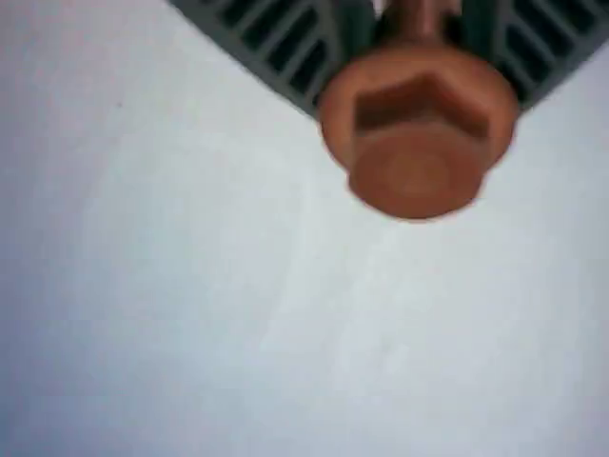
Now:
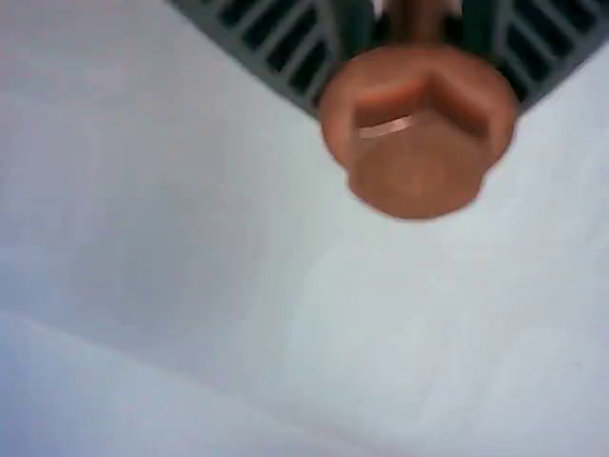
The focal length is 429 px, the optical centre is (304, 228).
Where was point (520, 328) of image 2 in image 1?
out of view
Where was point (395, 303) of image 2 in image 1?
[535, 227]
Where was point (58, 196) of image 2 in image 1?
[93, 138]
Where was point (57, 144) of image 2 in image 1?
[71, 68]
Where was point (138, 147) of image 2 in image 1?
[171, 56]
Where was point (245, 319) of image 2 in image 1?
[341, 263]
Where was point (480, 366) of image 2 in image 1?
out of view
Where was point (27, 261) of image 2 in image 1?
[82, 220]
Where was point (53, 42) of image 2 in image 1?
out of view
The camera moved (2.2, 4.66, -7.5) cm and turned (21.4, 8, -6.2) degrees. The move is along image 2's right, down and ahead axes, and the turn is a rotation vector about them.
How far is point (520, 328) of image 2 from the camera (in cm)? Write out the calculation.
Same point in image 1: out of view, so can't triangulate
Depth by eye ≈ 30.8 cm
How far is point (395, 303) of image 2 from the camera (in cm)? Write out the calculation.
Same point in image 1: (535, 227)
Lens distortion: small
Without the rotation = (535, 227) rotated by (-21.4, -8, 6.2) degrees = (467, 413)
Disparity in y = 413 - 303 = 110 px
Pixels from centre = 413 - 228 = 185 px
Depth = (focal length × move down - pixels from centre × move ahead) / disparity = (429 × 4.66 - 185 × (-7.5)) / 110 = (1999.14 - (-1387.5)) / 110 = 3386.64 / 110 = 30.8 cm
